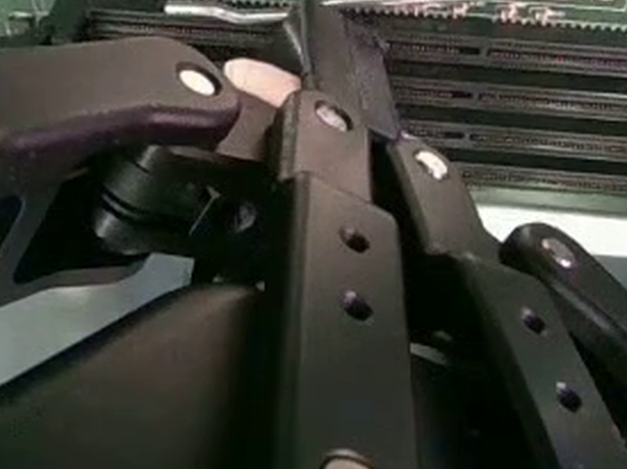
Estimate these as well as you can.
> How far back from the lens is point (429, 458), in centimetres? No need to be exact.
About 8 centimetres from the camera.
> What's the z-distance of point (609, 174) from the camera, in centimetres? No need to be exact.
I'd say 18 centimetres.
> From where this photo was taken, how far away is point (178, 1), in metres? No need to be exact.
Roughly 0.16 metres from the viewpoint.
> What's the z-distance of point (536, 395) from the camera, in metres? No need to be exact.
Its depth is about 0.09 metres.
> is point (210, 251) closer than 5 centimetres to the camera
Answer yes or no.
no
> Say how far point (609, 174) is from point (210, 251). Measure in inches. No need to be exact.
It's about 4 inches.
